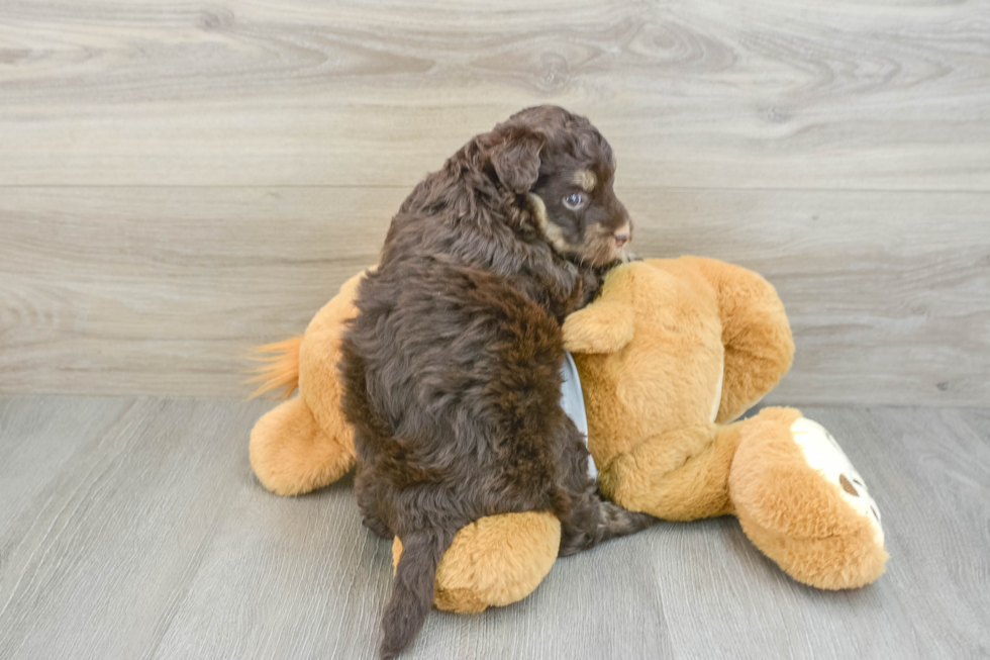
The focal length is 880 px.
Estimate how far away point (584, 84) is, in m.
0.647
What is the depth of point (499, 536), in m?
0.512
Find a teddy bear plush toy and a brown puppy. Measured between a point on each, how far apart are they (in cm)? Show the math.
Teddy bear plush toy: pixel (638, 434), depth ≈ 56.9 cm
Brown puppy: pixel (482, 349), depth ≈ 51.1 cm
Offset across the image ≈ 11.5 cm
Depth offset = 56.9 - 51.1 = 5.8 cm
Distance = √(offset across the image² + depth offset²) = √(11.5² + 5.8²) = 12.9 cm
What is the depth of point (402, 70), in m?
0.650
